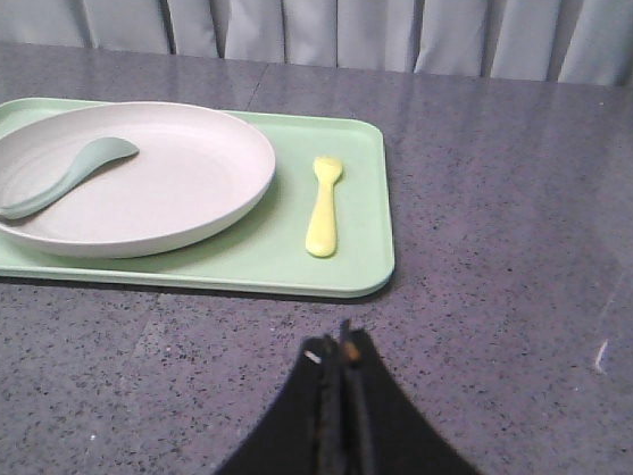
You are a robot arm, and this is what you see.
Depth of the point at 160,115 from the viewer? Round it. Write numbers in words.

Fifty-three centimetres.

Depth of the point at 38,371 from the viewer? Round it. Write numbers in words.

Thirty-one centimetres.

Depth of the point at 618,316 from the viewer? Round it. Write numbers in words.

Thirty-six centimetres.

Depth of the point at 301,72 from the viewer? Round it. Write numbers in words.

Seventy-two centimetres.

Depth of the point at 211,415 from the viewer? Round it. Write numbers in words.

Twenty-nine centimetres.

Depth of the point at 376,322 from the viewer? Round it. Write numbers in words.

Thirty-five centimetres.

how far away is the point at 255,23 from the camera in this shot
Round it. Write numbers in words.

Seventy-one centimetres.

